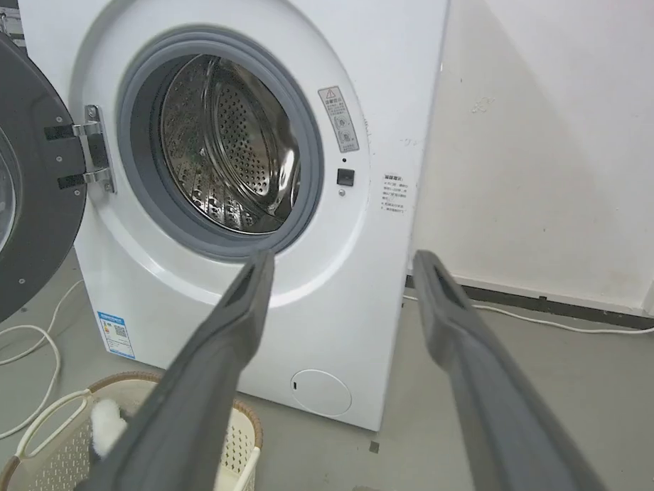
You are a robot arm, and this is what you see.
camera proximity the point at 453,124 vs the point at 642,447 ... The point at 642,447
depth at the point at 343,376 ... 58 centimetres
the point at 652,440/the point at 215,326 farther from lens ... The point at 652,440
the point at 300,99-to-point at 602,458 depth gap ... 17 centimetres
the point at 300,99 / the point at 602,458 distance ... 80 centimetres
